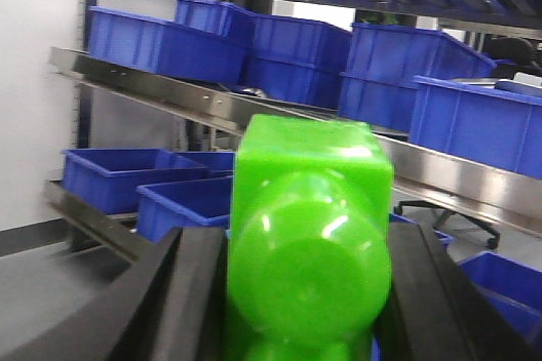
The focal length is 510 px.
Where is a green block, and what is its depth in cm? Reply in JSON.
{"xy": [308, 219], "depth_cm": 8.7}
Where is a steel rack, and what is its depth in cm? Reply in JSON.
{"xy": [488, 184], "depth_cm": 101.2}
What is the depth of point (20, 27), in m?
1.933
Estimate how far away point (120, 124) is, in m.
2.360
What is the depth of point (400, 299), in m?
0.088
